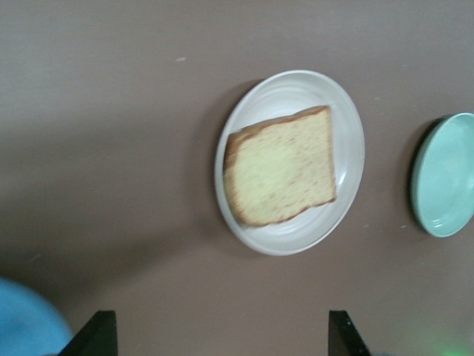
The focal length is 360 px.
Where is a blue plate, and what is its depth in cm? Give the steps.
Pixel: (452, 164)
Endpoints: (435, 236), (465, 113)
Apparent span = sqrt((465 - 435)^2 + (236 - 113)^2) = 127 px
Actual span ≈ 19.6 cm
Distance from the camera = focal length * actual span / apparent span = 360 * 19.6 / 127 = 55.6 cm
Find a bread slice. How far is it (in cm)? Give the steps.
Pixel: (279, 161)
Endpoints: (269, 119), (295, 215)
Apparent span = sqrt((295 - 269)^2 + (215 - 119)^2) = 99 px
Actual span ≈ 11.1 cm
Distance from the camera = focal length * actual span / apparent span = 360 * 11.1 / 99 = 40.4 cm
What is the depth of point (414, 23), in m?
0.48
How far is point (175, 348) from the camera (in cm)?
37.9
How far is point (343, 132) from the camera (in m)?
0.43
